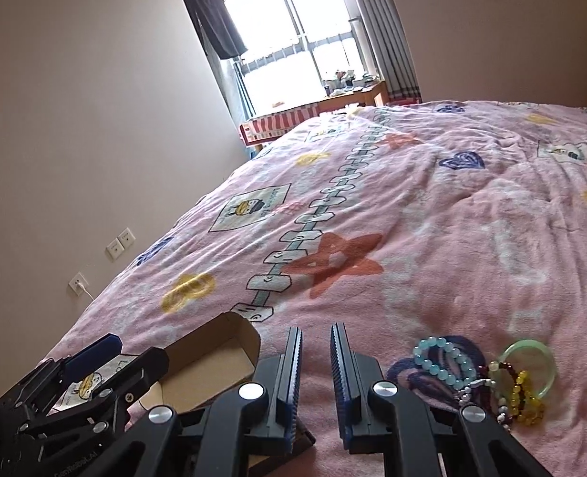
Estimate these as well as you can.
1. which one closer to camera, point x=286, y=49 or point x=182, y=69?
point x=182, y=69
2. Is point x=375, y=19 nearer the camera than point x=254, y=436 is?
No
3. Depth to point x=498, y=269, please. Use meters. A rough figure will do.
0.3
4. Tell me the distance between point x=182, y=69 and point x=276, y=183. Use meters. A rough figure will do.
1.5
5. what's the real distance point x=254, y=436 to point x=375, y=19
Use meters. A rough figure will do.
2.5
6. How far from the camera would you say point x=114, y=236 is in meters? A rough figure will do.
1.4
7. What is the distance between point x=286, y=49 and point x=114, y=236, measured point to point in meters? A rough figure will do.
2.3
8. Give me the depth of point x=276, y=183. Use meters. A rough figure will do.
0.8
